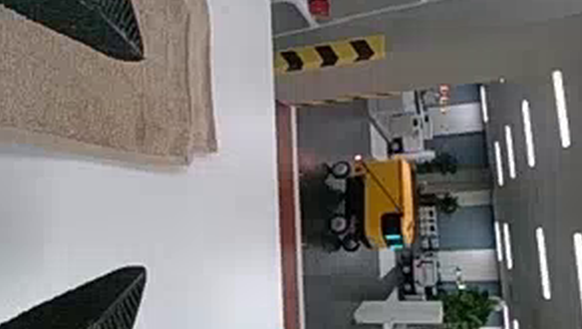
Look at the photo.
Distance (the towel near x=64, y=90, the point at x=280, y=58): 6.9 ft
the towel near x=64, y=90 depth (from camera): 0.9 ft
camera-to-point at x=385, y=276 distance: 22.2 ft
